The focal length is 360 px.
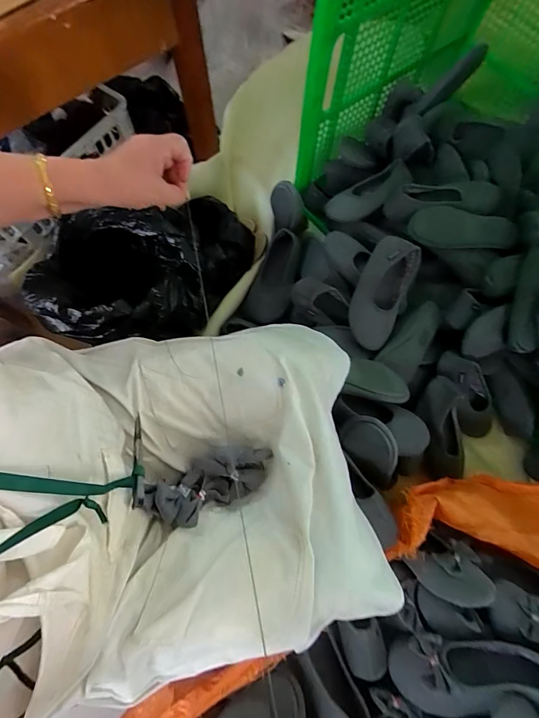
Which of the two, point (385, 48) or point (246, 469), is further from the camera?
point (385, 48)

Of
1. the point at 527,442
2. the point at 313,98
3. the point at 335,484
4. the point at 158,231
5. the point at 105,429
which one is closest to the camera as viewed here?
the point at 105,429

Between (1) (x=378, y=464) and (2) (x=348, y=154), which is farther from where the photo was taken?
(2) (x=348, y=154)

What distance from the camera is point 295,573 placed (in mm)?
368

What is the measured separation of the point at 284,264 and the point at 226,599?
675mm

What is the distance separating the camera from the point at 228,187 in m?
0.841

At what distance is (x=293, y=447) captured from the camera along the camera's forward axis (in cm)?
41.1

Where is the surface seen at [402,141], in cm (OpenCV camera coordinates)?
(31.9, -52.3, 86.0)

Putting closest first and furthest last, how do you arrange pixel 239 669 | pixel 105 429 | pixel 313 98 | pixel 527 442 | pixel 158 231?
pixel 105 429, pixel 239 669, pixel 158 231, pixel 313 98, pixel 527 442

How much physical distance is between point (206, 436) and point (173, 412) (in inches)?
1.97

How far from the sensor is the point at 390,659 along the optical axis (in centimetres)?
56.0

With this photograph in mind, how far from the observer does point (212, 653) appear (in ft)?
1.213

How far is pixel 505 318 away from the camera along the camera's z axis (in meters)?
0.761

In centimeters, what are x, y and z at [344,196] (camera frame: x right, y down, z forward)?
(17.9, -38.8, 85.5)

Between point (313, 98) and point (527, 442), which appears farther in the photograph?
point (527, 442)

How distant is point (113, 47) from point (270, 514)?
2.159 feet

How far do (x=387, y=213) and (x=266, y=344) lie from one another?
0.583 m

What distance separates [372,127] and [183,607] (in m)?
1.064

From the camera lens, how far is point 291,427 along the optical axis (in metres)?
0.417

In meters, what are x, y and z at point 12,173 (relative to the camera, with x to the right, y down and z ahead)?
(-0.246, -0.178, 0.342)

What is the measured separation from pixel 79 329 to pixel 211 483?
34.0 cm

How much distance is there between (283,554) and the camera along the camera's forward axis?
0.372m

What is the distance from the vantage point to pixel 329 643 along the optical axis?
1.858 ft
